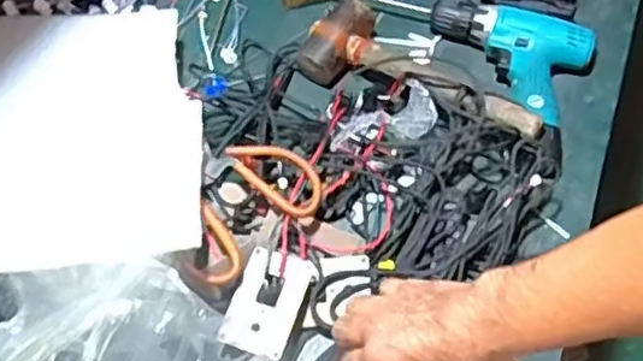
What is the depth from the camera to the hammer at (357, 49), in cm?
81.3
